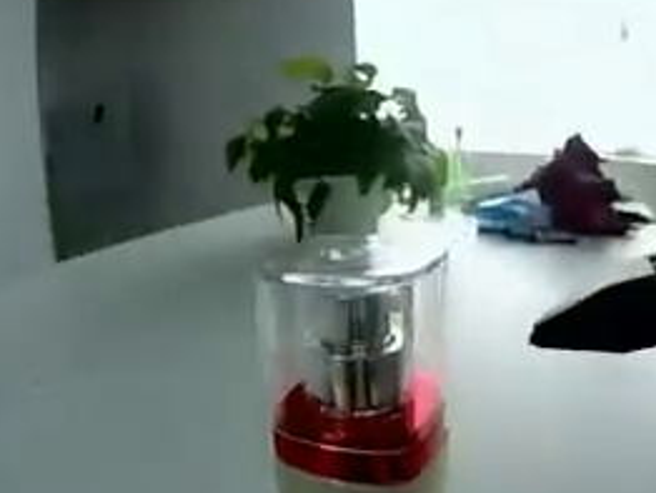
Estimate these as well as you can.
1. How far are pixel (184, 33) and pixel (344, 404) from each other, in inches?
122.3 in
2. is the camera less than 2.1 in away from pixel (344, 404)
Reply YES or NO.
NO
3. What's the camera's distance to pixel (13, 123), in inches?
That's 95.9 in.
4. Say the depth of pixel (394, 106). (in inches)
Somewhere near 37.3 in.
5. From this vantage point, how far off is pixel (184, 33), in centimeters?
Estimated at 281.5 cm.
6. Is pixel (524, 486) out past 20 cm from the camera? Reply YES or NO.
YES
